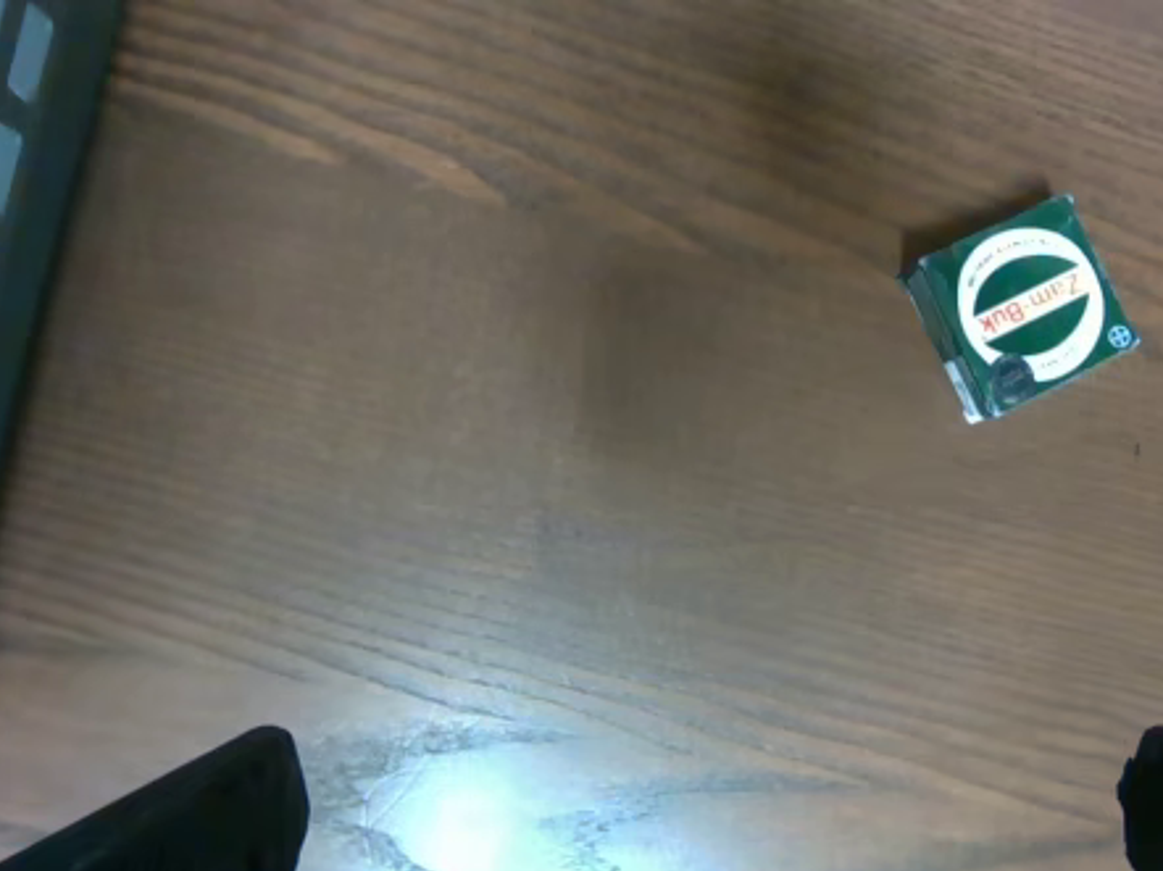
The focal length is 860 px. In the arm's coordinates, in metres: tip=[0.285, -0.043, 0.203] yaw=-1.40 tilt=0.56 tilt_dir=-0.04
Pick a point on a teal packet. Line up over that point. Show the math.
Teal packet: pixel (1011, 293)
Spot straight below the gripper: (624, 622)
Offset right in the image ≈ 0.134 m
Offset up in the image ≈ 0.119 m
Image right, in the arm's axes = (cos(yaw), sin(yaw)) = (cos(-1.40), sin(-1.40)) = (0.170, -0.985)
Image up, in the arm's axes = (-sin(yaw), cos(yaw)) = (0.985, 0.170)
Move = offset right × image right + offset up × image up = 0.134 × (0.170, -0.985) + 0.119 × (0.985, 0.170) = (0.140, -0.112) m
Target = tip + move = (0.285, -0.043) + (0.140, -0.112) = (0.425, -0.155) m
Distance to move = √(0.140² + (-0.112)²) = 0.179 m
Already lined up (within 0.02 m)? 0.179 ≥ 0.02, so no
